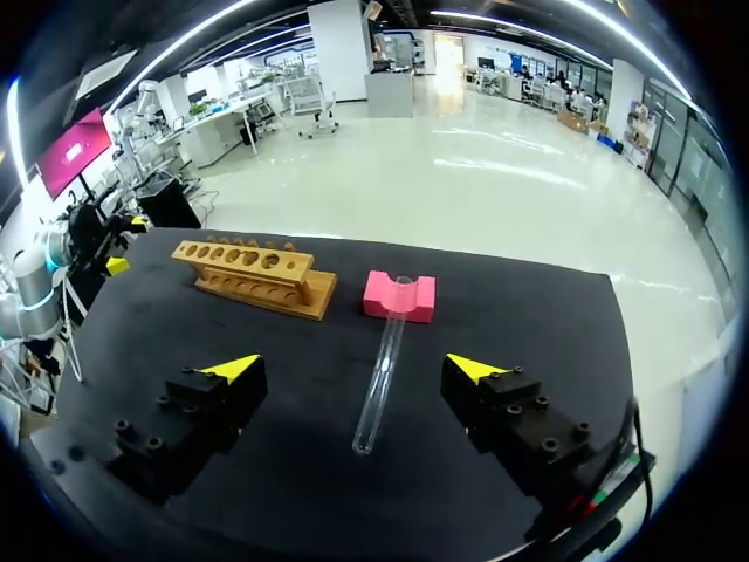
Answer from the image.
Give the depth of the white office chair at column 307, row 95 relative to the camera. Around 2.578 m.
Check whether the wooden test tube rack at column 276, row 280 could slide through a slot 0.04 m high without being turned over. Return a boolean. False
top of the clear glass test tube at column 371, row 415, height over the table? Its top is 0.026 m up.
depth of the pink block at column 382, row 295 0.277 m.
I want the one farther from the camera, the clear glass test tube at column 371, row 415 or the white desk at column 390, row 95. The white desk sits farther back.
